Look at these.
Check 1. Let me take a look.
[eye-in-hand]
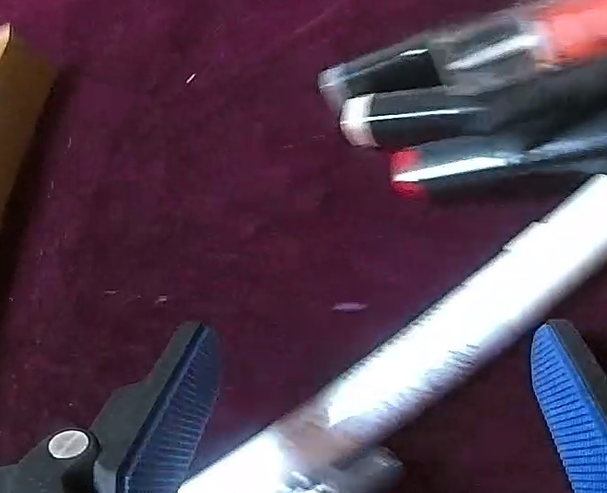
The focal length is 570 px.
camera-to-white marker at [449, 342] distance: 120 millimeters
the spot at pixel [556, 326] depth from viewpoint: 104 millimeters
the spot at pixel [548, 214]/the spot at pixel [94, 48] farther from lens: The spot at pixel [94, 48]
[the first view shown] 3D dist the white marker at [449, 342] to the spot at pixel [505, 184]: 46 millimeters
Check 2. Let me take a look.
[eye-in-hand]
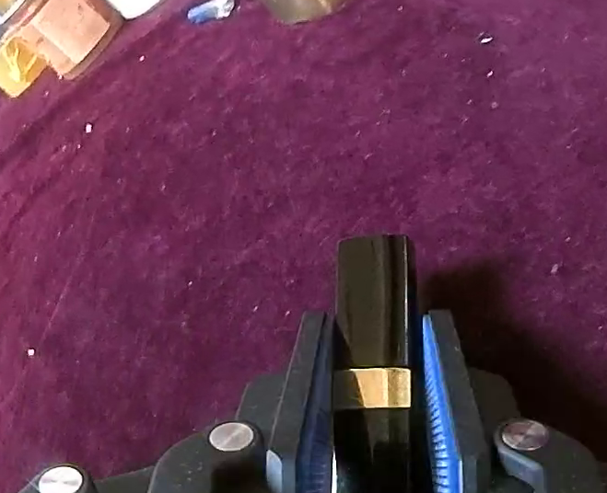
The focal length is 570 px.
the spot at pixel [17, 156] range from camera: 424 millimeters
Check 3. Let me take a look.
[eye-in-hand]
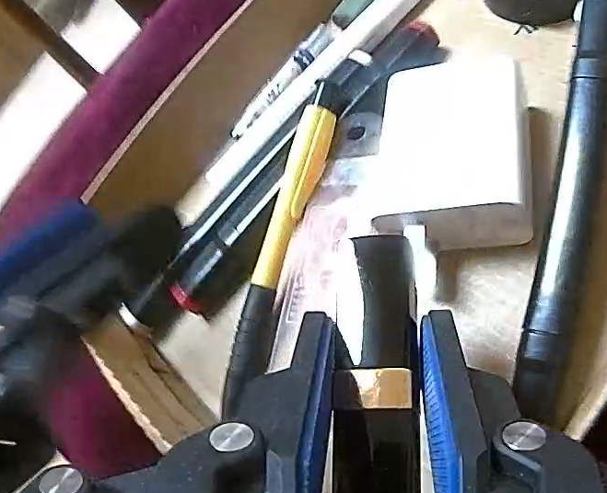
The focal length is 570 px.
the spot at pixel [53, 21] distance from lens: 2599 millimeters
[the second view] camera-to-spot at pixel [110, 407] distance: 200 millimeters
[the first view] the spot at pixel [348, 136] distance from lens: 167 millimeters
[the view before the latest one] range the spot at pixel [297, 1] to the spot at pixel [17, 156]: 299 millimeters
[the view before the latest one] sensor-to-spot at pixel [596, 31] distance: 147 millimeters
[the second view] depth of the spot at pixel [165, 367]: 192 millimeters
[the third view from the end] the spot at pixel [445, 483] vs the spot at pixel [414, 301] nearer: The spot at pixel [445, 483]
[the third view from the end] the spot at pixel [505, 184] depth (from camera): 139 millimeters
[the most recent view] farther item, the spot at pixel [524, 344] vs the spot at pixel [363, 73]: The spot at pixel [363, 73]
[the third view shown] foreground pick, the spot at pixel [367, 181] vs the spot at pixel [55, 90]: The spot at pixel [367, 181]
